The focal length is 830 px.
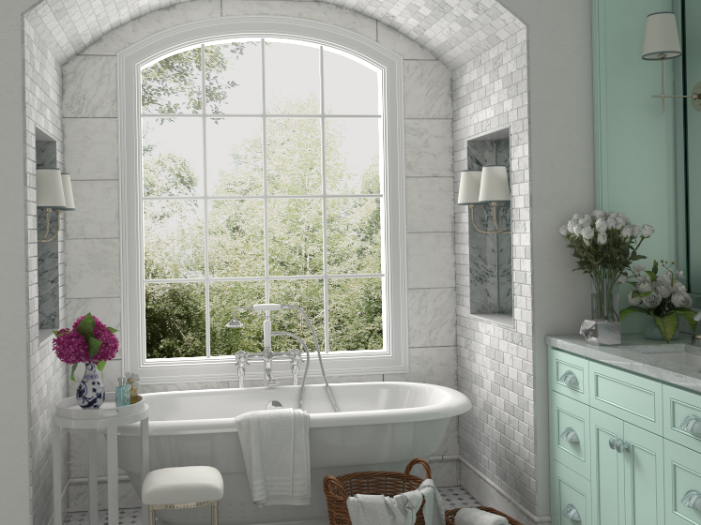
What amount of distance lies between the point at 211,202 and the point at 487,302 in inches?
223

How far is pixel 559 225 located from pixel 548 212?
3.6 inches

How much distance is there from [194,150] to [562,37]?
21.5 feet

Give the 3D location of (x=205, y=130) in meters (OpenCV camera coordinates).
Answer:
(-0.92, -0.83, 5.20)

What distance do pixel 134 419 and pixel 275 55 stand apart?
23.8ft

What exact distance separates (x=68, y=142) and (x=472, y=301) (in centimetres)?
269

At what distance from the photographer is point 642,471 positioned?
352cm

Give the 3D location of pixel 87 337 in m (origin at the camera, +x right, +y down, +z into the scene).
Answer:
(-1.24, 0.36, 3.90)

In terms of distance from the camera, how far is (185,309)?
33.5 feet

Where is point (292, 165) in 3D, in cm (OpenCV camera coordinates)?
(-73, -122, 1040)

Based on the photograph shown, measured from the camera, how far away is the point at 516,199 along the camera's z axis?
449 cm

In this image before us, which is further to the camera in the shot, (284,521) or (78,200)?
(78,200)

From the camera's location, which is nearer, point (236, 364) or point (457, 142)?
point (236, 364)

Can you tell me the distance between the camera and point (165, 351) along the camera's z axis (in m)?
10.2

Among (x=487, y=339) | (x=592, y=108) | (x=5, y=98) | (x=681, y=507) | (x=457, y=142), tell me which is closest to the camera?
(x=681, y=507)

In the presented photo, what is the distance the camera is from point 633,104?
436 cm

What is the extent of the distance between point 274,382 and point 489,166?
5.75ft

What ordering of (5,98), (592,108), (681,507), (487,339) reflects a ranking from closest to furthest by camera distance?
1. (681,507)
2. (5,98)
3. (592,108)
4. (487,339)

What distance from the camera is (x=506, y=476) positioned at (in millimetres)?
4770

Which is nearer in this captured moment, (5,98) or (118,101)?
(5,98)

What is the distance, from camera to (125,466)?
14.1 feet

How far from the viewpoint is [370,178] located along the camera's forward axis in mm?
10607

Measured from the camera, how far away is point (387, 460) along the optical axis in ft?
14.5
